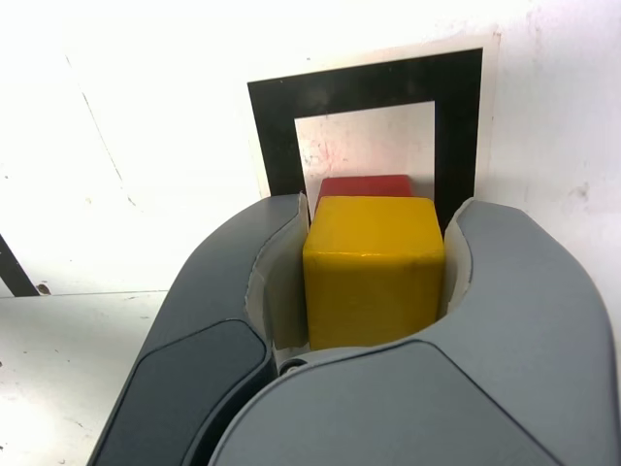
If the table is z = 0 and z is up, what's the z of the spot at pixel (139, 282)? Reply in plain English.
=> Its height is 0 inches.
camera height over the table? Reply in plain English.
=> It's 7 inches up.
